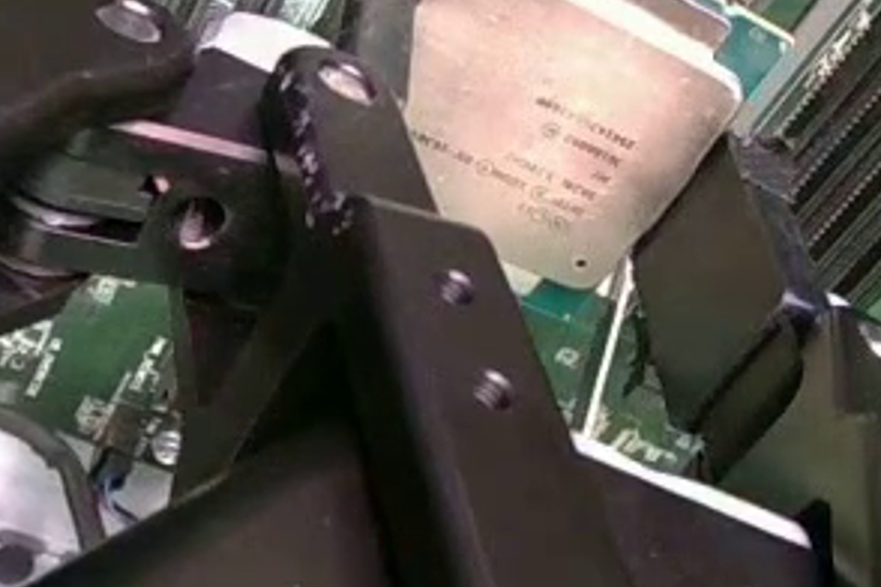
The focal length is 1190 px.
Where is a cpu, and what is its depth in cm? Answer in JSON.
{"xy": [576, 97], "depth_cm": 14.6}
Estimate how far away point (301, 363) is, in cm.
9.2
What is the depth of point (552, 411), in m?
0.080
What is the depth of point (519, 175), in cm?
15.3
